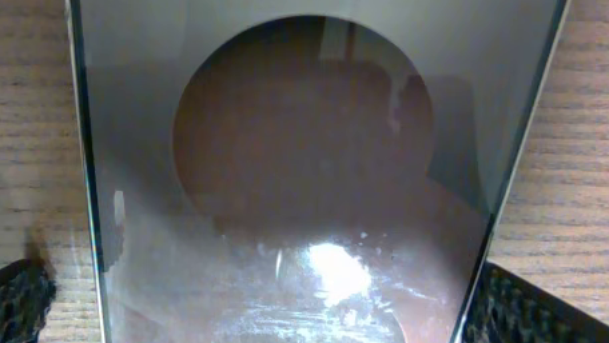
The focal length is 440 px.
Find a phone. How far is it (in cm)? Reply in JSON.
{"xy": [314, 32], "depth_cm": 7.4}
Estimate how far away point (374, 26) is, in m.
0.074
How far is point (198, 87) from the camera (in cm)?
7.7
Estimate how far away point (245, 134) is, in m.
0.080
